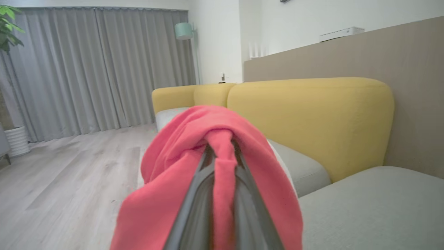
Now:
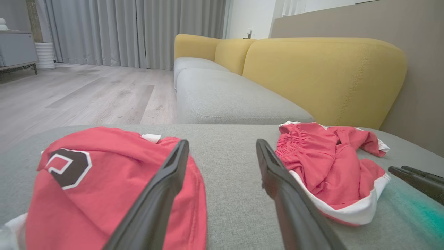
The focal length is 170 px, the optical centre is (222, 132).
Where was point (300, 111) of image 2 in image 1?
[309, 162]
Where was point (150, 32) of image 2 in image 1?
[124, 91]
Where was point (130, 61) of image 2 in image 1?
[110, 123]
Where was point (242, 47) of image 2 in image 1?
[221, 92]
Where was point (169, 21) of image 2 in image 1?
[142, 78]
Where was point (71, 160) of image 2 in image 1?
out of view
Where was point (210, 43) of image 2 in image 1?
[186, 91]
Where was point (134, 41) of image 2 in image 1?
[110, 103]
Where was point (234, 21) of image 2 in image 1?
[204, 65]
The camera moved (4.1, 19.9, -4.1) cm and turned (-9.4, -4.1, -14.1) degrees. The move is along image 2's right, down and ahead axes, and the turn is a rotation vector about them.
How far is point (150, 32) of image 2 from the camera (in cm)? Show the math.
Match in image 1: (124, 91)
Lens distortion: small
Without the rotation = (124, 91) rotated by (9.4, 4.1, 14.1) degrees = (150, 40)
Disparity in y = 40 - 32 = 8 px, too small to triangulate
Depth ≈ 298.6 cm
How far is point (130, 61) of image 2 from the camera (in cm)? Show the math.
Match in image 1: (110, 123)
Lens distortion: small
Without the rotation = (110, 123) rotated by (9.4, 4.1, 14.1) degrees = (132, 70)
Disparity in y = 70 - 61 = 9 px, too small to triangulate
Depth ≈ 310.6 cm
